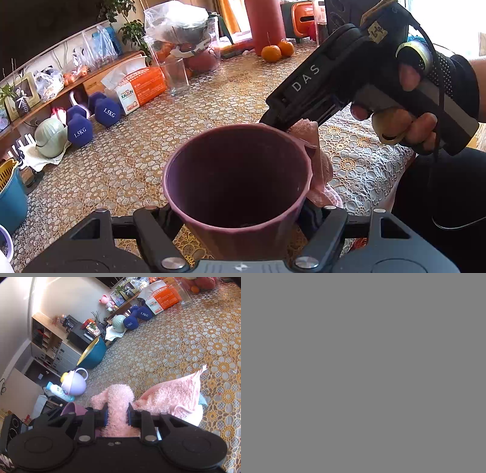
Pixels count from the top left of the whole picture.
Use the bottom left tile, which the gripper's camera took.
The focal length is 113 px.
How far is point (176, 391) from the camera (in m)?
0.108
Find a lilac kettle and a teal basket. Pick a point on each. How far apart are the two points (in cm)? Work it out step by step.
Lilac kettle: pixel (75, 382), depth ≈ 43.5 cm
Teal basket: pixel (93, 353), depth ≈ 48.5 cm
Offset in the image plane ≈ 14.2 cm
Depth offset = 48.5 - 43.5 = 5.0 cm
Total distance = √(offset in the image plane² + depth offset²) = √(14.2² + 5.0²) = 15.1 cm
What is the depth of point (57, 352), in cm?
333.4
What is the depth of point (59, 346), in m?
2.999
